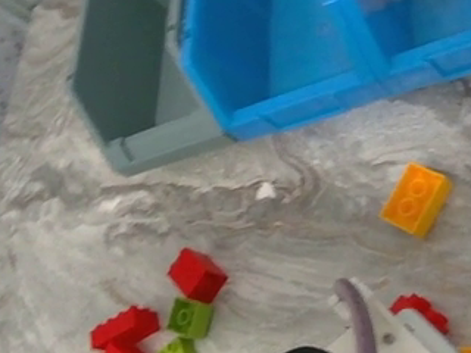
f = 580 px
<question>Is the orange brick at <412, 206> thinner than 6 cm across? Return a boolean.</question>
<answer>True</answer>
<question>In which horizontal direction must the orange brick at <412, 206> be translated to be centred in the frame?</question>
<answer>Left.</answer>
